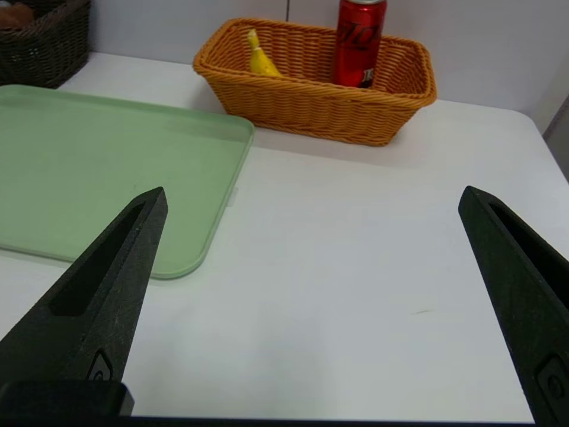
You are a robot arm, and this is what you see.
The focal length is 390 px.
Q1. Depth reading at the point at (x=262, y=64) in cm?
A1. Roughly 49.7 centimetres.

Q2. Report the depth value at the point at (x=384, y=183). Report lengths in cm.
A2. Roughly 45.7 centimetres.

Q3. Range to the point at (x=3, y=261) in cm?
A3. Roughly 34.1 centimetres.

